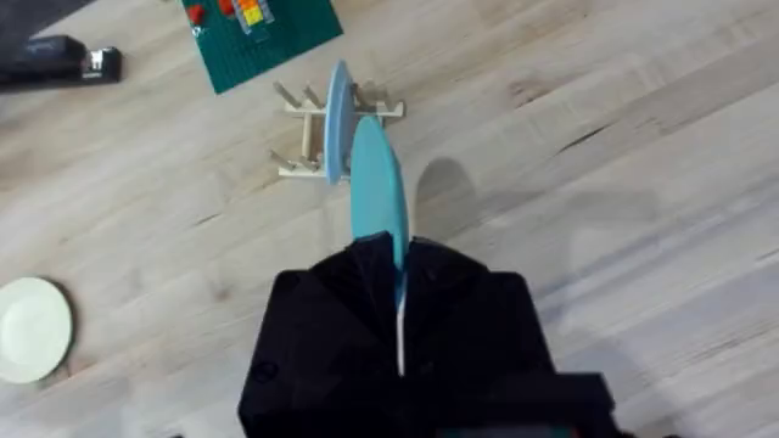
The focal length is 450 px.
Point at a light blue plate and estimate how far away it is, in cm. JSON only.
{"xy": [338, 116], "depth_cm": 36.6}
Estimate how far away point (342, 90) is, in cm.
37.0
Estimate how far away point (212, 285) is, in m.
0.480
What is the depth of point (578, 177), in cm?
43.8
